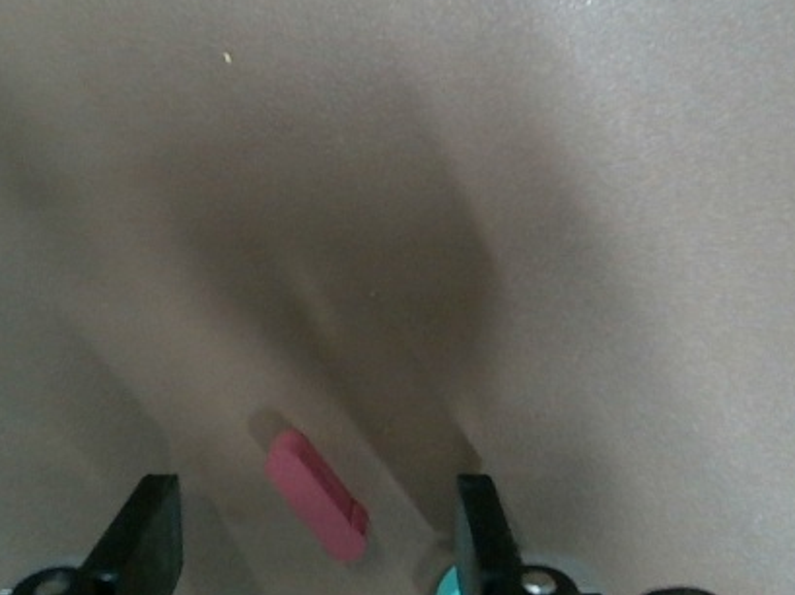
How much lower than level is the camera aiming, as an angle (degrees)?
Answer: 70
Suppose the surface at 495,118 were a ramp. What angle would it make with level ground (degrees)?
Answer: 0
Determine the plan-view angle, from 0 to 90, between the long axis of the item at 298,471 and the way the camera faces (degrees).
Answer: 39
